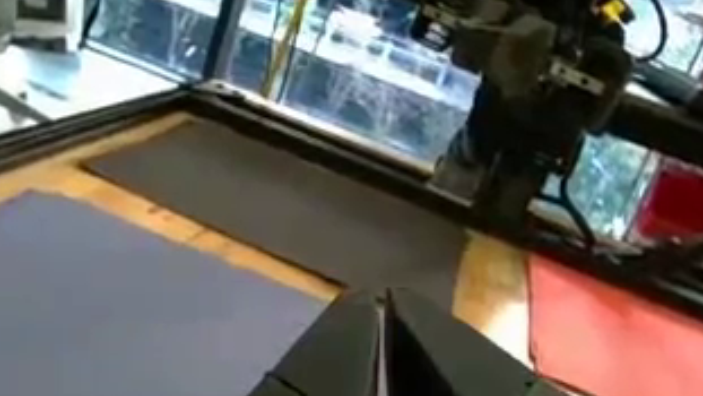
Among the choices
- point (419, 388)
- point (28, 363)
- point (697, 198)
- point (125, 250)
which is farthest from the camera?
point (697, 198)

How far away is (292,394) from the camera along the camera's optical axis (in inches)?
2.76

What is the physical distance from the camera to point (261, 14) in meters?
3.46

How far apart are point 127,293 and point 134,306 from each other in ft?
0.05

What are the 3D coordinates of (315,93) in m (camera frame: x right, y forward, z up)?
(-0.182, 3.568, 0.505)

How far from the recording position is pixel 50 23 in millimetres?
2245

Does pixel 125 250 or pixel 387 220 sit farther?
pixel 387 220

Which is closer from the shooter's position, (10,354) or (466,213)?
(10,354)

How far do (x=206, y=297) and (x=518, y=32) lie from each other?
312mm

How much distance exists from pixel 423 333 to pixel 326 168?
69.4 centimetres

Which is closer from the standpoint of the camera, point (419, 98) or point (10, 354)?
point (10, 354)

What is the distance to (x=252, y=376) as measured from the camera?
39.7 cm

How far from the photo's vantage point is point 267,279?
1.659 ft

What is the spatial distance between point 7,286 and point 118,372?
8.9cm

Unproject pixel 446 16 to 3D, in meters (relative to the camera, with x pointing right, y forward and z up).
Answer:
(0.082, 0.644, 0.158)

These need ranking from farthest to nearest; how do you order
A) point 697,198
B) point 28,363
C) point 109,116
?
point 697,198 > point 109,116 > point 28,363

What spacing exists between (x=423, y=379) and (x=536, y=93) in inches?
25.84

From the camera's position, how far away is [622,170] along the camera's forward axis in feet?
10.32

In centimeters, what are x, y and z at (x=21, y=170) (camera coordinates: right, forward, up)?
(-24.5, 53.0, 2.0)

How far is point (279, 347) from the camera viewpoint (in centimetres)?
43.2

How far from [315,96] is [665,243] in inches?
113.93

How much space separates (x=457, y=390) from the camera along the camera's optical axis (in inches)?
2.93

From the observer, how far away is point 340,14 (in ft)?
11.35
